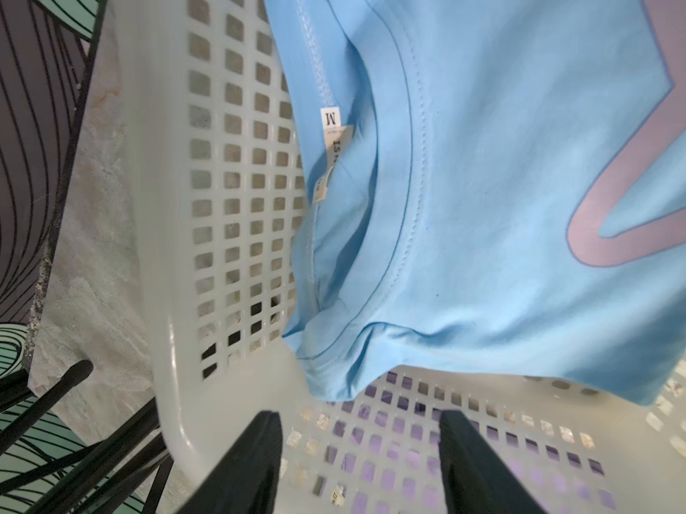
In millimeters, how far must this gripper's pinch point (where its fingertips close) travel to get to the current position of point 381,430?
75

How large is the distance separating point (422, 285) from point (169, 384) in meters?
0.123

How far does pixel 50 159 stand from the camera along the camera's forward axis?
0.895 ft

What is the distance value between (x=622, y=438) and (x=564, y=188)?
14.4cm

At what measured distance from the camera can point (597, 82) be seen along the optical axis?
0.344 ft

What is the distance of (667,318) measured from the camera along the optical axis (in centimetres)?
12.1

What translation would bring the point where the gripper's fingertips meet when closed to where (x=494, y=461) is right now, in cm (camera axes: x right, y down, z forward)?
(3.1, -0.4, -2.7)

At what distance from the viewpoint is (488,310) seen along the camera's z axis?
0.135 m

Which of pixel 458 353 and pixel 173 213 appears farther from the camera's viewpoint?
pixel 458 353

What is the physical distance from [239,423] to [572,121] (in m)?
0.202

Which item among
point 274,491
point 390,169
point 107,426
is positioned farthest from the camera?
point 107,426

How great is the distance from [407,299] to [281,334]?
0.087 metres

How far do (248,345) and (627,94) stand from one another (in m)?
0.201

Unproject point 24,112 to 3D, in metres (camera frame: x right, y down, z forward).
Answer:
(-0.251, -0.107, 0.243)

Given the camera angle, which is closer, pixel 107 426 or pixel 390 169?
pixel 390 169

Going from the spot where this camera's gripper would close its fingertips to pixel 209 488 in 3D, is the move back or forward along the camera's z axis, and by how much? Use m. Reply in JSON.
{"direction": "back", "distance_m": 0.030}

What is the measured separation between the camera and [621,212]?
0.112 metres

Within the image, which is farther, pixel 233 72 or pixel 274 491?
pixel 233 72

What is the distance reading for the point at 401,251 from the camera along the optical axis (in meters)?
0.138

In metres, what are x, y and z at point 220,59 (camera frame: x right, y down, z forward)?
(-0.047, -0.071, 0.113)

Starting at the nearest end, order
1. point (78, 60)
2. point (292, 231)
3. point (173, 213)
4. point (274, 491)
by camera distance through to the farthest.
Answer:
point (274, 491) → point (173, 213) → point (292, 231) → point (78, 60)

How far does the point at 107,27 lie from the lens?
0.229 m

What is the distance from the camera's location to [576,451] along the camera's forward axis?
15.0 cm

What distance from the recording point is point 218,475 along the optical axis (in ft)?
0.225

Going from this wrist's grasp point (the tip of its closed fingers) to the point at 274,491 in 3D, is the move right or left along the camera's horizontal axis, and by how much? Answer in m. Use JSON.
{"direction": "left", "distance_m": 0.027}

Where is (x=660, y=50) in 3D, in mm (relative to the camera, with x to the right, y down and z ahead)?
(114, -69, 96)

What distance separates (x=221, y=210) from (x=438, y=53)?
0.374ft
